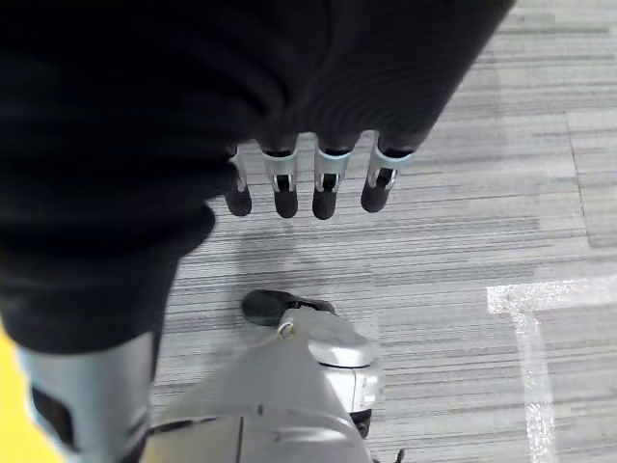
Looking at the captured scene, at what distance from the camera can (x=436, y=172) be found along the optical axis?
1.981 feet

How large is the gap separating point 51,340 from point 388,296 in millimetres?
572

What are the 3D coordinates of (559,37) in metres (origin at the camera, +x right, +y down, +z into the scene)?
(0.558, -0.441, 0.631)

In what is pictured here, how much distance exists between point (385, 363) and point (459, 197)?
349 mm

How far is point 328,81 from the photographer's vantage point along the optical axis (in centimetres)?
7.5

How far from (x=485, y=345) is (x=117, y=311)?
0.659m

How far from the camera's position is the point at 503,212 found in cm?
59.4

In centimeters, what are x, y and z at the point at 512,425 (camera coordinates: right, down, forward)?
(39.4, 32.2, 55.1)

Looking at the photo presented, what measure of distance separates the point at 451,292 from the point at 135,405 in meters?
0.605

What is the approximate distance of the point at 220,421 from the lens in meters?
0.161

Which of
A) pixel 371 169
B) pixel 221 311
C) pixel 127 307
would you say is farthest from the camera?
pixel 221 311

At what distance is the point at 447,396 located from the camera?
558 mm

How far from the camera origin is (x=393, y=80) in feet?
0.249

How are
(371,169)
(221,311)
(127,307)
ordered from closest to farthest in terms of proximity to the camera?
(127,307)
(371,169)
(221,311)

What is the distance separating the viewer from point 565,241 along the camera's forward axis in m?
0.585

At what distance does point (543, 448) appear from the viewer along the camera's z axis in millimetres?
545

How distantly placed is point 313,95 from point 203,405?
17.3 centimetres

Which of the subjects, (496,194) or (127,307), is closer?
(127,307)

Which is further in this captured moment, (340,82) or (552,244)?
(552,244)

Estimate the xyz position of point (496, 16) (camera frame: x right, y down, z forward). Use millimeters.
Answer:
(44, -51, 67)

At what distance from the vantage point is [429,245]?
0.589 meters

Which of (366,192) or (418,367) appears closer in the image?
(366,192)

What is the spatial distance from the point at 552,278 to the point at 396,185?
0.339 m
